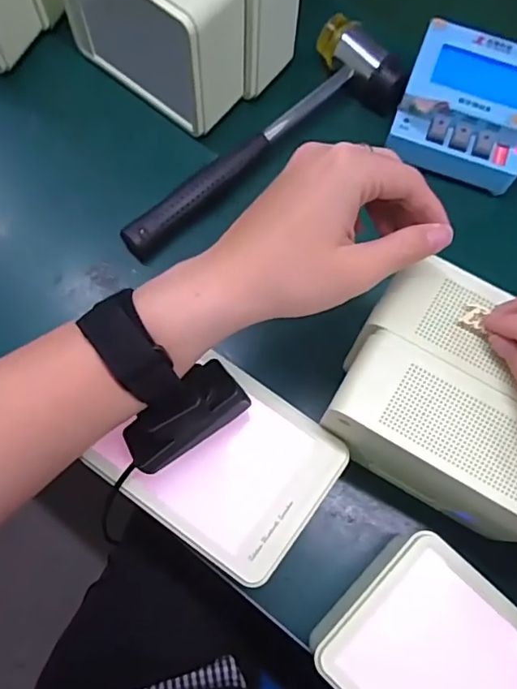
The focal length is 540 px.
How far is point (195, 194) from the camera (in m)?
0.40
